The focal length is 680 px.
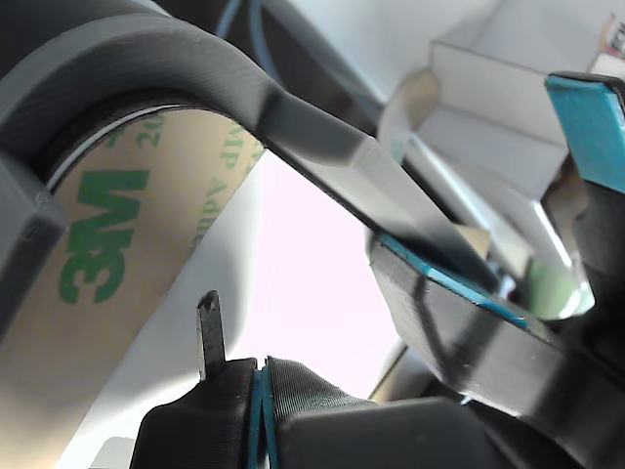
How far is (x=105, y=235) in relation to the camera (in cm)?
9.6

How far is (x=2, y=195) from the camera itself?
7.4cm

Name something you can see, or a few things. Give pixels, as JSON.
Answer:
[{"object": "film", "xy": [108, 283]}]

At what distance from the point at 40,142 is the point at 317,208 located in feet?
0.197

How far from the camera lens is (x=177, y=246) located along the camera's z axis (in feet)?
0.357

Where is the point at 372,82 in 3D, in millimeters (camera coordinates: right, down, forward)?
(21, -71, 280)

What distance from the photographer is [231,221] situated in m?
0.116

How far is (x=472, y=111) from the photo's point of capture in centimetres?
30.2

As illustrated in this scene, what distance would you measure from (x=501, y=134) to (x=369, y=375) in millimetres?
155

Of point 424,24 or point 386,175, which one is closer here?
point 386,175

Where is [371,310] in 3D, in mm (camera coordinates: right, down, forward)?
(12, 15, 168)

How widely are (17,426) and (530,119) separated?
0.812 feet

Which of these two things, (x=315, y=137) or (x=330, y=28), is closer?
(x=315, y=137)

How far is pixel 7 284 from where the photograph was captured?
2.80 inches

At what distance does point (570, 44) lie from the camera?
0.289 meters

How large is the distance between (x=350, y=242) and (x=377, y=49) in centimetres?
14.9

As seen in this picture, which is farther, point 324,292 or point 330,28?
point 330,28

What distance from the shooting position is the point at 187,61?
99mm
